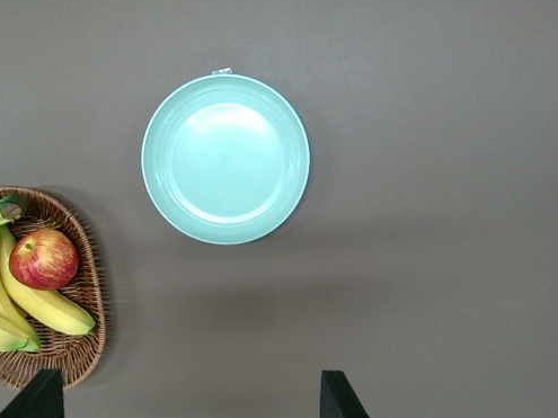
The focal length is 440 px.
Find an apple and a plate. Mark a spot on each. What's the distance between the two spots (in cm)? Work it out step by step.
Apple: at (45, 259), depth ≈ 50.6 cm
Plate: at (226, 159), depth ≈ 52.9 cm
Offset in the image plane ≈ 24.1 cm
Depth offset = 52.9 - 50.6 = 2.3 cm
Total distance = sqrt(offset in the image plane^2 + depth offset^2) = sqrt(24.1^2 + 2.3^2) = 24.2 cm
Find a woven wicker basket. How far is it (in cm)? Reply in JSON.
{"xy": [88, 350], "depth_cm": 57.2}
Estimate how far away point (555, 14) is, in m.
0.468
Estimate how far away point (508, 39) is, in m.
0.477
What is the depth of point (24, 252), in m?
0.509
